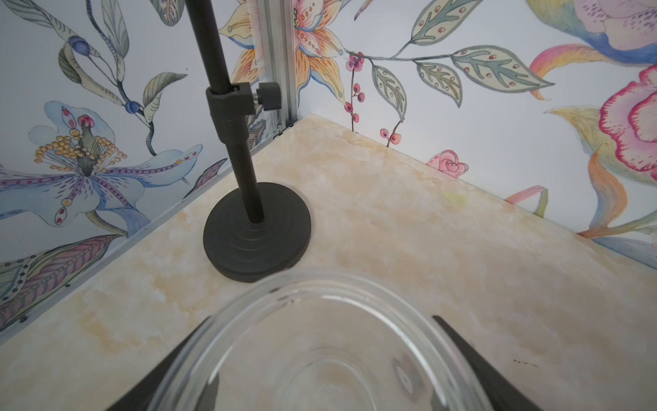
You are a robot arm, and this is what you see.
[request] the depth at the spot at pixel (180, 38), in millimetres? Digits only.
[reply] 250
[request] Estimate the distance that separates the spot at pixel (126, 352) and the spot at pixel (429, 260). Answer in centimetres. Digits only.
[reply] 27.9
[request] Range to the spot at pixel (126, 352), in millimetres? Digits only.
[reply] 182
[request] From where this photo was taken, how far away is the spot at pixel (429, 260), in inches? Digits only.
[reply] 9.6
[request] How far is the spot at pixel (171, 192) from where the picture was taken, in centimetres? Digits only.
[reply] 32.0
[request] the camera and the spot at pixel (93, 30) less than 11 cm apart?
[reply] no
